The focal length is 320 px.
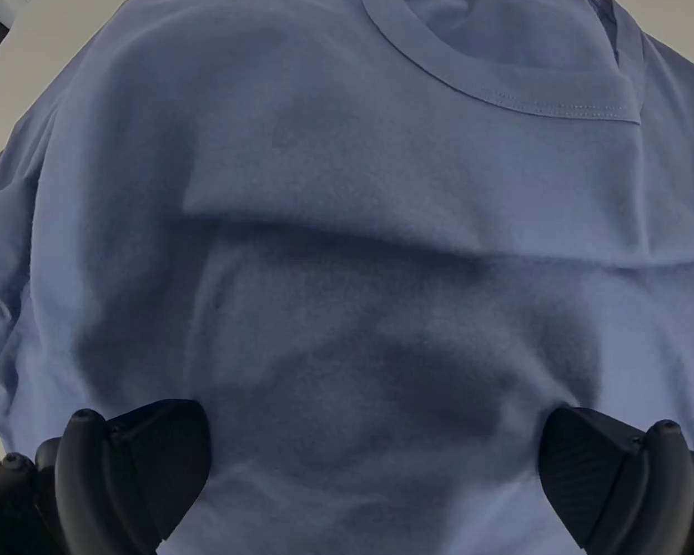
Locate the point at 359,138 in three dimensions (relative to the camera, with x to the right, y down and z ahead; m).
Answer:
(0.003, -0.042, 0.089)

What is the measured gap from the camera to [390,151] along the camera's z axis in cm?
8.9

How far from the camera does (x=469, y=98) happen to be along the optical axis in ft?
0.30

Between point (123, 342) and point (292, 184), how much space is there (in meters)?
0.09

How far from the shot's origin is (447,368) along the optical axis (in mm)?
83

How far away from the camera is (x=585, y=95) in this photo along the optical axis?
3.27 inches

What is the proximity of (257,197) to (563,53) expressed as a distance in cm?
13.5

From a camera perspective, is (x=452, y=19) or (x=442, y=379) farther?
(x=452, y=19)

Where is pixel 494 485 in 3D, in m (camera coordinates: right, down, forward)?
(0.045, 0.067, 0.078)

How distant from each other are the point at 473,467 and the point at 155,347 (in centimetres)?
11.1

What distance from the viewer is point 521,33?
91mm

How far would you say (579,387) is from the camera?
0.08 meters

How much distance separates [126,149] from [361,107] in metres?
0.09

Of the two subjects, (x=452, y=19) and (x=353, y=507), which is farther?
(x=452, y=19)

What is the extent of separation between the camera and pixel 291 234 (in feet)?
0.30

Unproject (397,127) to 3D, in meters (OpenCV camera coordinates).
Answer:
(0.015, -0.047, 0.090)

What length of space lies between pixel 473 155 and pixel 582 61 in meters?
0.08

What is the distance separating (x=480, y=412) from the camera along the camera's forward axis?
0.08 m

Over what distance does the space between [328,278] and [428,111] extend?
0.206 feet

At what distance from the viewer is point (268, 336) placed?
0.314ft
